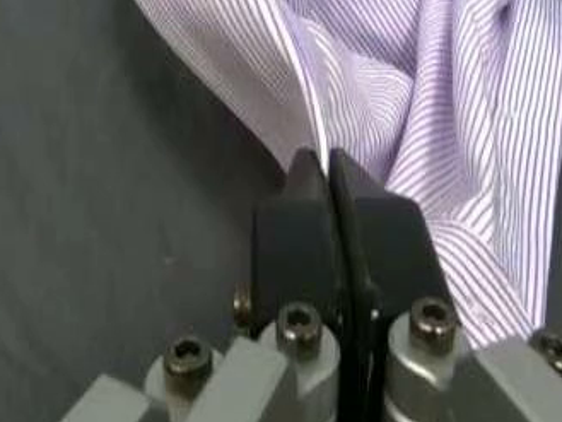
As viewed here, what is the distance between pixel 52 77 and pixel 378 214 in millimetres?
146

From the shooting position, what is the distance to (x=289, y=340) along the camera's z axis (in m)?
0.09

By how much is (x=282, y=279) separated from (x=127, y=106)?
0.13 meters

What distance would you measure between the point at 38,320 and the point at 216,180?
0.245 ft

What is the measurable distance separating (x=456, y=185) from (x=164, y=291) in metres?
0.11

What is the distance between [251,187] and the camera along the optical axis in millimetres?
222

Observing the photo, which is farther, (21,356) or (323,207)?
(21,356)

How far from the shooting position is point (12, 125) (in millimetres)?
199

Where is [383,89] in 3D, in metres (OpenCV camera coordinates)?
(0.037, -0.033, 0.198)

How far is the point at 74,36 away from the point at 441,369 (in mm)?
177

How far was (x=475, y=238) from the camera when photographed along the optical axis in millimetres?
175

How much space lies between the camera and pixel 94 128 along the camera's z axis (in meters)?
0.21

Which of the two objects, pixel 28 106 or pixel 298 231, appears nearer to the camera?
pixel 298 231

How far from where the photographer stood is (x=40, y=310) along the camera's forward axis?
0.19 metres

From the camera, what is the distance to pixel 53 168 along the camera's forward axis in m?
0.20

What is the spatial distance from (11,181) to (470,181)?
6.23 inches

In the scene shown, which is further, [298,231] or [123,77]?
[123,77]

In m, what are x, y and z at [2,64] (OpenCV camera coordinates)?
(-0.104, -0.041, 0.203)

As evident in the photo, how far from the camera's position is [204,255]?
0.21m

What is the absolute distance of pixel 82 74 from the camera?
0.21 meters

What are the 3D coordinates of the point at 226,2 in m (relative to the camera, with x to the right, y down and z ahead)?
(-0.015, -0.043, 0.152)
